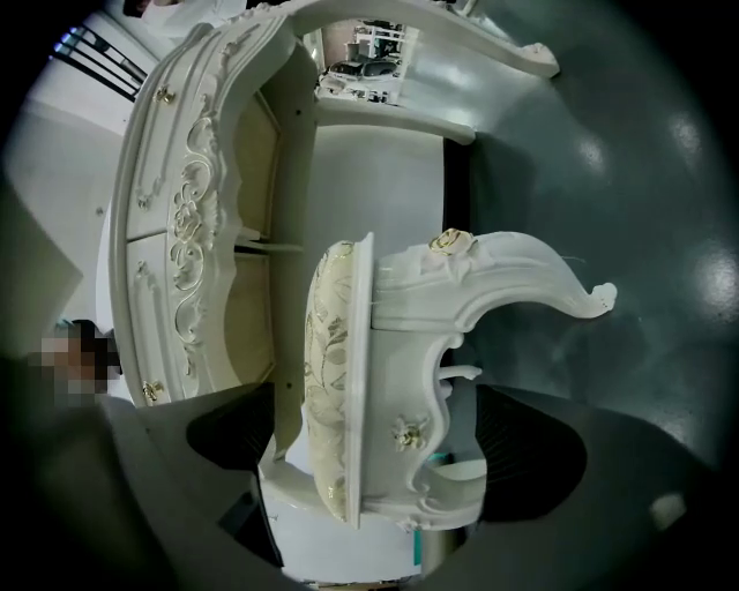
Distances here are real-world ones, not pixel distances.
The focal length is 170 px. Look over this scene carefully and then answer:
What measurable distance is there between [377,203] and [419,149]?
268 millimetres

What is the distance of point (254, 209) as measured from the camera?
32.6cm

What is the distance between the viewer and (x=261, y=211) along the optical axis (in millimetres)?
356

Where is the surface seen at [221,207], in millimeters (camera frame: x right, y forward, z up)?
(-144, 125, 90)

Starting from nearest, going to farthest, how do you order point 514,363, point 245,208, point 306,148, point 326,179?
point 245,208
point 514,363
point 306,148
point 326,179

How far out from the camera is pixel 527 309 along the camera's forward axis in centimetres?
32.4

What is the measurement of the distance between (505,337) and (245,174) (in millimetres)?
713

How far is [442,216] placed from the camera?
54.2 cm

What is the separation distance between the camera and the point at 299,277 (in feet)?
1.560

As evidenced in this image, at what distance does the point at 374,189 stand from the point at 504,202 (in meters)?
0.391

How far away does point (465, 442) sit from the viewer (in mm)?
444

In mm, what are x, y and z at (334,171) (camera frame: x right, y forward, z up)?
(-116, 475, 413)

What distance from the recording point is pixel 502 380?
1.207 ft

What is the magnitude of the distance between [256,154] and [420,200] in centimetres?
48.7

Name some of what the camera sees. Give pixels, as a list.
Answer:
- ornate white dressing table [191, 196]
- white carved stool [382, 381]

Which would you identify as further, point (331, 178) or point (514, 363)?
point (331, 178)

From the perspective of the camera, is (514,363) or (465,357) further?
(465,357)

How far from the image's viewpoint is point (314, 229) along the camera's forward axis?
50.0 cm
